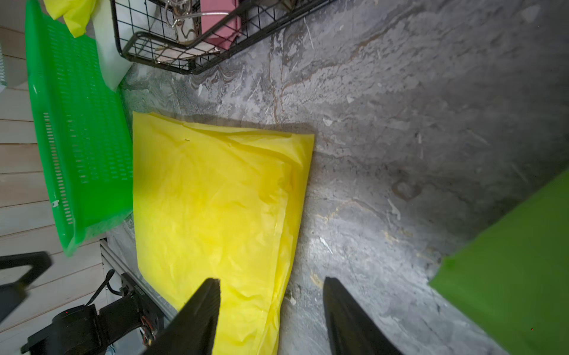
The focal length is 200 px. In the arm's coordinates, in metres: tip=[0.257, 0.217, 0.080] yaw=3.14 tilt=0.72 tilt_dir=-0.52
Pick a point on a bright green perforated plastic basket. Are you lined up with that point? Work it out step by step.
Bright green perforated plastic basket: pixel (81, 131)
Where the gripper would land if lowered straight down: (333, 238)
Offset right in the picture ≈ -0.340 m
Offset up in the picture ≈ 0.083 m
Picture right, in the arm's axes = (cos(yaw), sin(yaw)) = (cos(3.14), sin(3.14)) = (-1.000, 0.002)
Picture up, in the arm's axes = (-sin(yaw), cos(yaw)) = (-0.002, -1.000)
Move = offset right · picture right + offset up · picture up = -0.340 · (-1.000, 0.002) + 0.083 · (-0.002, -1.000) = (0.340, -0.084) m
New position = tip + move = (0.257, 0.217) + (0.340, -0.084) = (0.597, 0.133) m
Length of the move = √(0.340² + (-0.084)²) = 0.350 m
Lined up (within 0.02 m)? 0.350 ≥ 0.02, so no
